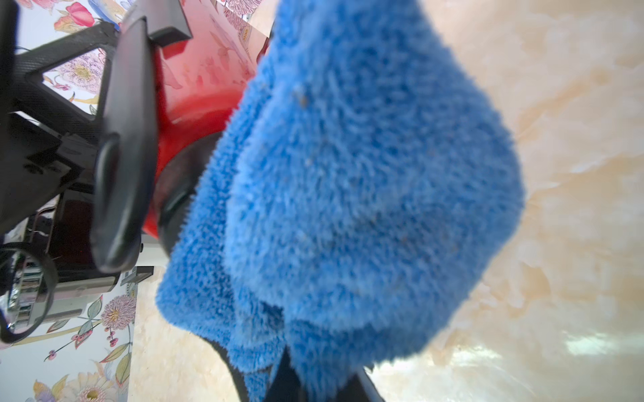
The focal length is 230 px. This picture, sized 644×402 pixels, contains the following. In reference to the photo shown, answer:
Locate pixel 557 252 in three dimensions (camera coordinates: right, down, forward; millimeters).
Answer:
(152, 35, 141)

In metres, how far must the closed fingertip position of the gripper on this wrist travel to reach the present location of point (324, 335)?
0.04

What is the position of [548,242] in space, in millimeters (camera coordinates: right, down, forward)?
(150, 30, 144)

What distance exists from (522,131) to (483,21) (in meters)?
0.10

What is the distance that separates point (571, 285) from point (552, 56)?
14.4 cm

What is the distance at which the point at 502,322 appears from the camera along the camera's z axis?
0.15 m

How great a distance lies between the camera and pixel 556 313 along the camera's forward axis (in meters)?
0.14

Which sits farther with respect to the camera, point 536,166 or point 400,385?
point 400,385

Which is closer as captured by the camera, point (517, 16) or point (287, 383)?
point (287, 383)

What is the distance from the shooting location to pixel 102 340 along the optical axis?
2.094ft

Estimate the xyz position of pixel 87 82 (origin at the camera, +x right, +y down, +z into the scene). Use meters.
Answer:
(-0.572, -0.259, 0.565)

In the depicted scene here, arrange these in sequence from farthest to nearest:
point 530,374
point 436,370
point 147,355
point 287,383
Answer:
point 147,355 → point 436,370 → point 530,374 → point 287,383

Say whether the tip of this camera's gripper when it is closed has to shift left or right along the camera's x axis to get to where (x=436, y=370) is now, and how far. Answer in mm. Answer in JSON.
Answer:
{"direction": "right", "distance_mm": 92}

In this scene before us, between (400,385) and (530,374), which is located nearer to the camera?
(530,374)

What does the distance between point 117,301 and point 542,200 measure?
38.72 inches

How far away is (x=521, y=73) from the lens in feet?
0.55

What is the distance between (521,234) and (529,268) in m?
0.02

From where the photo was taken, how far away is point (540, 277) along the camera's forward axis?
144 millimetres

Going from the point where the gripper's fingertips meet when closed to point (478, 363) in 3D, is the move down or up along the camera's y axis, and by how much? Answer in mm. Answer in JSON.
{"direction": "down", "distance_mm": 61}

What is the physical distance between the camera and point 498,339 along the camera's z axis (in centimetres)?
15.2

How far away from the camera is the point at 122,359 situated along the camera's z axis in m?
0.65

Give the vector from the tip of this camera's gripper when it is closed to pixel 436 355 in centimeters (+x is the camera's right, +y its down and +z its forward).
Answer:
(9.3, 6.6, 7.8)

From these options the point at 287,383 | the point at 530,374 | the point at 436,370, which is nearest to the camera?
the point at 287,383

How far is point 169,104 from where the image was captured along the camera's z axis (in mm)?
74

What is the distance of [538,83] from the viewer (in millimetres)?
160

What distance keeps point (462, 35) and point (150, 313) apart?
79.5cm

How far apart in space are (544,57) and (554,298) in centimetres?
15.4
